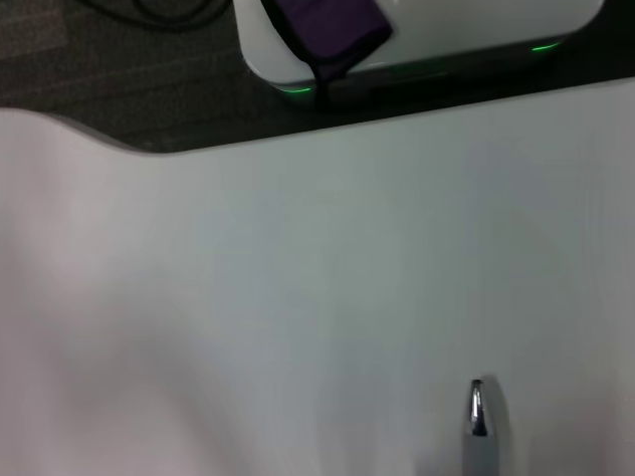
Operator: How much deeper does the point at (157, 96) sit in the image than the point at (316, 258)? Round it. Spell it out.
Robot: Thirty-two inches
Operator: How far does the camera sit from the point at (516, 449)? Round it. Spell it out.
Robot: Eight inches
Operator: How far does the point at (300, 400) lie from the point of view of this shot? Round it. Spell it out.
Robot: Nine inches
Operator: Which is closer to the camera if you compare the point at (221, 113) and the point at (530, 50)?
Robot: The point at (530, 50)
Operator: Compute the depth of the point at (557, 308) in camera coordinates. Round it. Spell it out.
Robot: Eight inches
